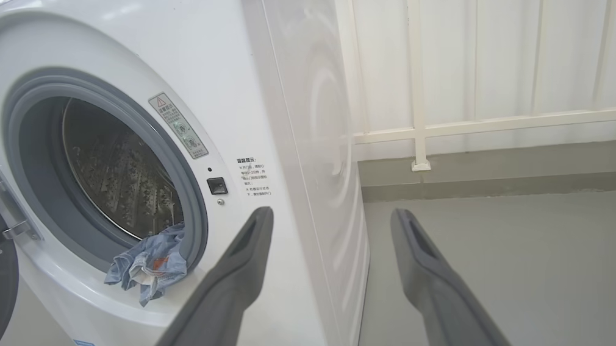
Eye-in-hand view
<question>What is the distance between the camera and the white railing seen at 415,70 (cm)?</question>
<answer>About 107.1 centimeters from the camera.</answer>
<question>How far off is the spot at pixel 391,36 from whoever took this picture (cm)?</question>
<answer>Estimated at 107.2 centimeters.</answer>
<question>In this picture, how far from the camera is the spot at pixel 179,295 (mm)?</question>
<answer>Approximately 488 millimeters.</answer>
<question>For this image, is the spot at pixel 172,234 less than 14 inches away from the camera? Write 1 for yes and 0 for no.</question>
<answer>0</answer>
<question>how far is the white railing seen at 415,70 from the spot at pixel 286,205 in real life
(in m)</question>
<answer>Around 0.929 meters.</answer>
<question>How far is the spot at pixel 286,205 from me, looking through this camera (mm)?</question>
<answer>It's roughly 334 millimeters from the lens.</answer>
